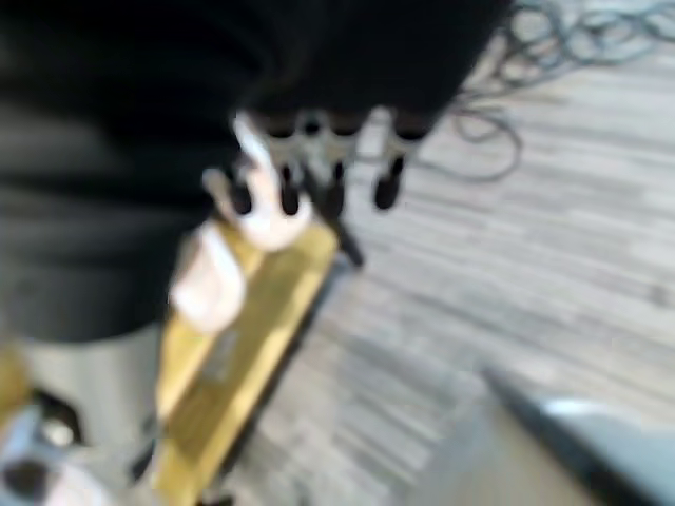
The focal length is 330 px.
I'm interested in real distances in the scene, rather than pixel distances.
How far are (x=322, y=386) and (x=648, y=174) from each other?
2.399 ft

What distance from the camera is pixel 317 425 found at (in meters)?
0.619

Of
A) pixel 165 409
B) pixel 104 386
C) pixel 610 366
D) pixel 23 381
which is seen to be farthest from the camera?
pixel 610 366

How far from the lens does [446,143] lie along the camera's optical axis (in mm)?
772

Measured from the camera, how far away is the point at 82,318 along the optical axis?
8.9cm

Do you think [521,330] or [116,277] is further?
[521,330]

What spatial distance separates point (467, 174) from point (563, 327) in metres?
0.356

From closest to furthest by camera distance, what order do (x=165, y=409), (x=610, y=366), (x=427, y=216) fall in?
(x=165, y=409) < (x=610, y=366) < (x=427, y=216)

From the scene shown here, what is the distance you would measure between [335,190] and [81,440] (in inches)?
5.67

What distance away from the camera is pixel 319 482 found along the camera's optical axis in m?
0.585

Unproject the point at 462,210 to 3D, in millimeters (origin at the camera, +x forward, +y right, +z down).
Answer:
(696, 293, -123)

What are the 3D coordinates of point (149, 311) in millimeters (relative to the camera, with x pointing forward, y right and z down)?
(98, -51, 12)

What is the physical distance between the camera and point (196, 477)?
1.821 ft

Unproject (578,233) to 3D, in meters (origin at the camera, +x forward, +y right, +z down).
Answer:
(0.613, 0.470, -0.066)

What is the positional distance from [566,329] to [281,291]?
498 millimetres

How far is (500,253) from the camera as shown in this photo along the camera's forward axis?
0.639m

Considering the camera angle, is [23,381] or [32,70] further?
[23,381]

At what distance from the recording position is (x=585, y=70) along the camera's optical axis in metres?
0.741

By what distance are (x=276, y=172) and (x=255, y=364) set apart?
51.1 centimetres

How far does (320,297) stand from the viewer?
71.9cm

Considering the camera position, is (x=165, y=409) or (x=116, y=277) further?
(x=165, y=409)

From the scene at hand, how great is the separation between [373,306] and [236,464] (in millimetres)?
404

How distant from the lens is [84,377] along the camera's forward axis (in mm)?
106
